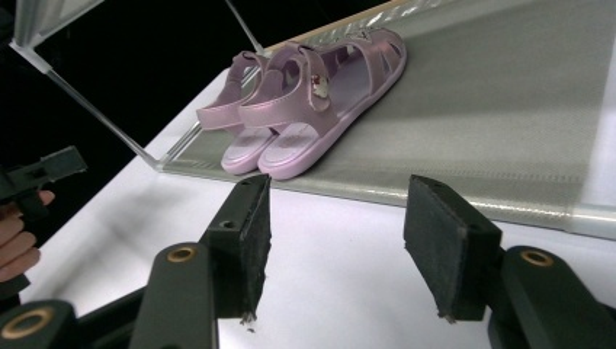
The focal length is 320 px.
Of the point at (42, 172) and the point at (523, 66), the point at (42, 172) is higher.
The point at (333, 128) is 1.7 centimetres above the tabletop.
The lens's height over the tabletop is 13.3 centimetres.
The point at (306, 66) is 6.2 centimetres above the tabletop.
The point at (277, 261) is 0.0 centimetres above the tabletop.
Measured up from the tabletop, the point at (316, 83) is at 5.3 centimetres.
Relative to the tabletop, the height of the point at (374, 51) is 3.1 centimetres.
